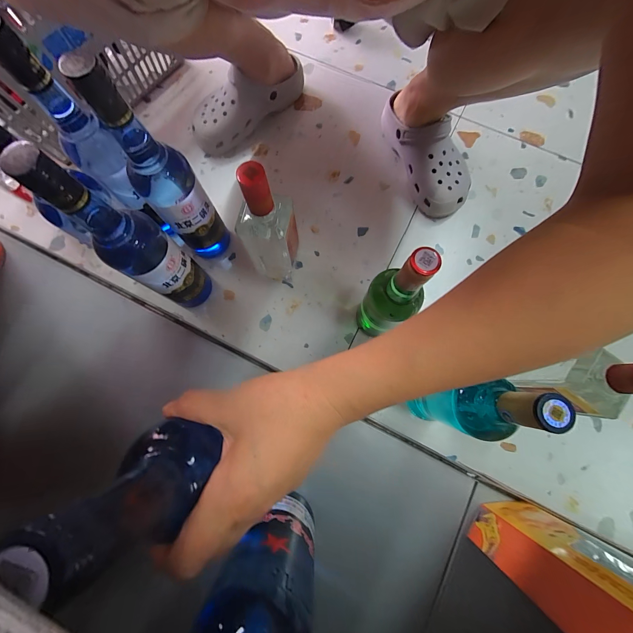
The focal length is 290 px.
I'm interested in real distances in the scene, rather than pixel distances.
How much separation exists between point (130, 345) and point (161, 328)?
0.144ft

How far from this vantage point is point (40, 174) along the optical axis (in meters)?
0.223

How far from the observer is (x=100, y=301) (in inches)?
15.93

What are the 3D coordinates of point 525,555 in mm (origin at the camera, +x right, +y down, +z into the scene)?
(187, 214, 260)

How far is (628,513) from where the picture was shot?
0.418 meters

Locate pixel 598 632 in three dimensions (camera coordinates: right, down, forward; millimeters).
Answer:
(182, 203, 187)

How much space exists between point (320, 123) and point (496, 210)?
1.237 feet

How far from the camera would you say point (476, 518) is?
1.100ft

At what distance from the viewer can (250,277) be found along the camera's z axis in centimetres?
52.2

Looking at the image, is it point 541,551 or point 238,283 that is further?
point 238,283

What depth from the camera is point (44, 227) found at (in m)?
0.584

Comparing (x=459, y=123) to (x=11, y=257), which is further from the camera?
(x=459, y=123)

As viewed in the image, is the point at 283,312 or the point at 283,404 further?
the point at 283,312

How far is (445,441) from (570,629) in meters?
0.237

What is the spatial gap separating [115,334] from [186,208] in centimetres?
19.5

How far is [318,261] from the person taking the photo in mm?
525

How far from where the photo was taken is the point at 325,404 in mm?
180

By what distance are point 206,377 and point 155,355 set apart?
0.079 metres

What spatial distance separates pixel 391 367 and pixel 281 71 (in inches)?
23.74

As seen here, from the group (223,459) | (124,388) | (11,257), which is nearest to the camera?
(223,459)

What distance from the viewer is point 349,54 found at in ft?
2.047

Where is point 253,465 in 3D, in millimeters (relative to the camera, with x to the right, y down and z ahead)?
(-37, 88, 172)

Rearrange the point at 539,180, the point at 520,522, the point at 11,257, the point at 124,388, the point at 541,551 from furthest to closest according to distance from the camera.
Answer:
the point at 539,180
the point at 11,257
the point at 124,388
the point at 520,522
the point at 541,551
